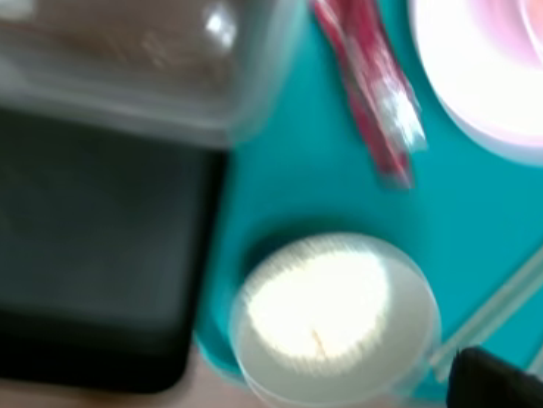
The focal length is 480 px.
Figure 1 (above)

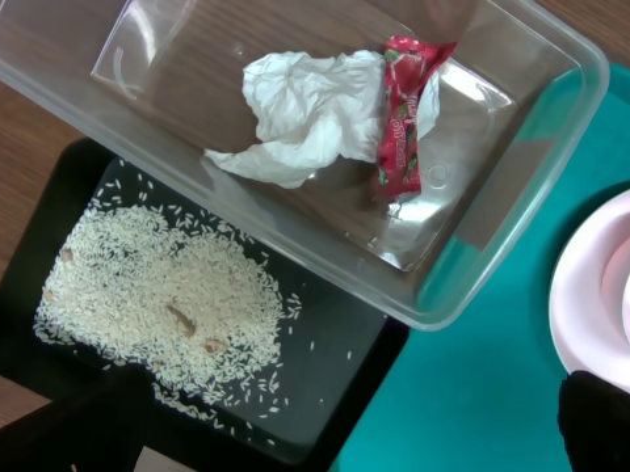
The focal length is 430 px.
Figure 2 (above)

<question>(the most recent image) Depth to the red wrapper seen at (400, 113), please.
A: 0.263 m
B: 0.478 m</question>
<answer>A</answer>
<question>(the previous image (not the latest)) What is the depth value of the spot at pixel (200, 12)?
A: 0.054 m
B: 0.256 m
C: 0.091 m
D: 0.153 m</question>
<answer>B</answer>
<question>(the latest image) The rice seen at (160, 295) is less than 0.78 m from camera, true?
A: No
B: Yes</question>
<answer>B</answer>
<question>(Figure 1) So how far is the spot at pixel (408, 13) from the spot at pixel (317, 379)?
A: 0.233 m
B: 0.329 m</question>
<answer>A</answer>
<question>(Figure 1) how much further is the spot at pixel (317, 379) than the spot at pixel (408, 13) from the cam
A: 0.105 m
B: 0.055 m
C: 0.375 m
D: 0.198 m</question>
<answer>B</answer>
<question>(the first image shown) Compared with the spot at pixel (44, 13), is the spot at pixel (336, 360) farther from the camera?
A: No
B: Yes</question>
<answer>B</answer>
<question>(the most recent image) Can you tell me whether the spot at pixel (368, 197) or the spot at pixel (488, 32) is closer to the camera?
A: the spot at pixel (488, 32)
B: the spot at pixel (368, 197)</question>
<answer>A</answer>
